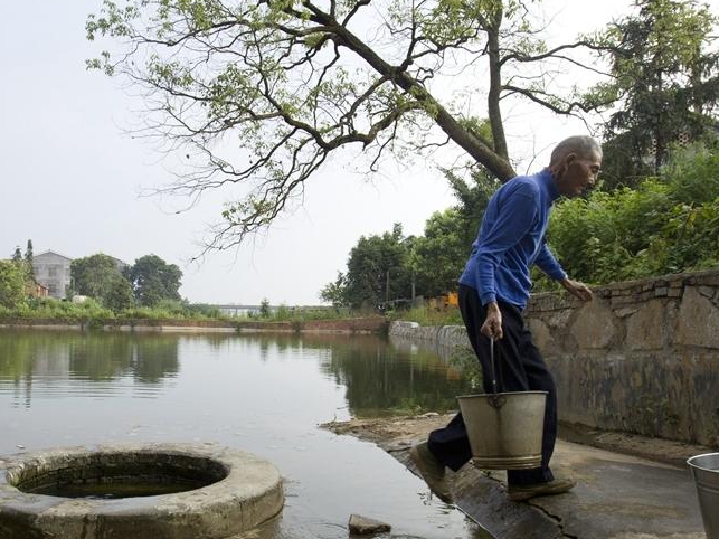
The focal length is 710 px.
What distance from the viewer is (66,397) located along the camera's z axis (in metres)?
9.73

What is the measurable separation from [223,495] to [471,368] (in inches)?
317

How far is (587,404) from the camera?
7.15m

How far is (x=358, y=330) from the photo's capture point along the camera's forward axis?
42969 mm

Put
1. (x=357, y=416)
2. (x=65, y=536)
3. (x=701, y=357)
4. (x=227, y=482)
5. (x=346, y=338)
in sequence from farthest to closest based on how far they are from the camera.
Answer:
1. (x=346, y=338)
2. (x=357, y=416)
3. (x=701, y=357)
4. (x=227, y=482)
5. (x=65, y=536)

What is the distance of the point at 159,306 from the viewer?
5674 cm

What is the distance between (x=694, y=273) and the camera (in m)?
5.64

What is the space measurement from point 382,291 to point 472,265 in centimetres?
4160

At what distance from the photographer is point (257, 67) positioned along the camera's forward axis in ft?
40.7

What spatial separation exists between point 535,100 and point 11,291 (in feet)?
155

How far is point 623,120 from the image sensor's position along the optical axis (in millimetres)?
24369

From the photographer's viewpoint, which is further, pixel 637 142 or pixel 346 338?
pixel 346 338

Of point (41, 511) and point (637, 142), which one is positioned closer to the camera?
point (41, 511)

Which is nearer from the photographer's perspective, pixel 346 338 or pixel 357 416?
pixel 357 416

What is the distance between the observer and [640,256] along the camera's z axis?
23.9 ft

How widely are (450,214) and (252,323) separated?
14513 mm

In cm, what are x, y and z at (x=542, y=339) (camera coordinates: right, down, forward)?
(199, 80, 818)

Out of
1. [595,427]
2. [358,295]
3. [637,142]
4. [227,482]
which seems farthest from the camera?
[358,295]

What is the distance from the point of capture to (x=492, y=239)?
380 cm

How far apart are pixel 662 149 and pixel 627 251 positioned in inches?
675

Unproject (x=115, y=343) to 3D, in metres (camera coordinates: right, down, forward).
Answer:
(-9.86, 3.00, 27.40)

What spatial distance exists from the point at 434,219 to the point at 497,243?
38.0 m

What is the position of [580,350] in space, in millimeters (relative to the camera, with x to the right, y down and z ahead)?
(2147, 826, 7347)
